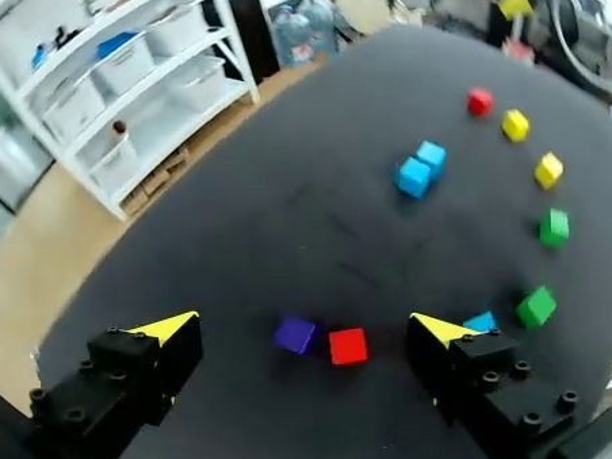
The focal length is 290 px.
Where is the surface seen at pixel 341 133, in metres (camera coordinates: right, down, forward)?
(0.054, -0.143, 0.406)

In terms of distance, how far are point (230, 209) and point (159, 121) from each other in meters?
1.558

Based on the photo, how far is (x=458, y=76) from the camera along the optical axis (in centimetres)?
44.6

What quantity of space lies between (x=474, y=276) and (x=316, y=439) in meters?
0.232

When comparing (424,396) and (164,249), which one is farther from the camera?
(164,249)

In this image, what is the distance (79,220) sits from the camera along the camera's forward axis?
59.60 inches

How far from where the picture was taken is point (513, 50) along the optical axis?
4.012ft

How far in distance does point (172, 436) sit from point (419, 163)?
1.419 ft

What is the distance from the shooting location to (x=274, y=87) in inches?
69.13

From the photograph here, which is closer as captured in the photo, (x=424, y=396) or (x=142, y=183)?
(x=424, y=396)

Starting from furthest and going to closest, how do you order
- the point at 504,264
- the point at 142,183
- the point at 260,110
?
the point at 142,183, the point at 260,110, the point at 504,264

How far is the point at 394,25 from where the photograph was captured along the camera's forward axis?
60.4 centimetres

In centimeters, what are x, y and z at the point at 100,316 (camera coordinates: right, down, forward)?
(-29.5, 13.0, 32.1)

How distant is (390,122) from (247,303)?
330mm

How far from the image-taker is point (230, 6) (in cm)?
127.0

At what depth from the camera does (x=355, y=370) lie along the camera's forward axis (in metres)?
0.248

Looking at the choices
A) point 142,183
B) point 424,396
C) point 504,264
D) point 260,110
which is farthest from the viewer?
point 142,183

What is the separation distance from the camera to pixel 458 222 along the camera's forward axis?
0.302 m

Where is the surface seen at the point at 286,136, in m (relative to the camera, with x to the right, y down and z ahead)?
(-0.030, -0.144, 0.424)

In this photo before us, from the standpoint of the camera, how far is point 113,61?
2.970 feet

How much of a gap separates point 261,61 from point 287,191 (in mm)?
1749

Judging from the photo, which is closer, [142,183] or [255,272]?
[255,272]

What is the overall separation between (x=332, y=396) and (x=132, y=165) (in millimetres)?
1525
